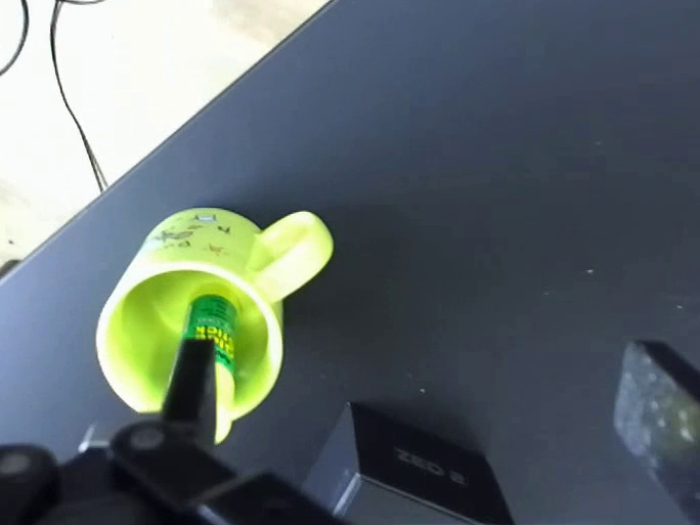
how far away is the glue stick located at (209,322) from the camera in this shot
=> 0.379 m
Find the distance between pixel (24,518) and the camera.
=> 0.092 m
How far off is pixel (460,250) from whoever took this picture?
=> 0.437 m
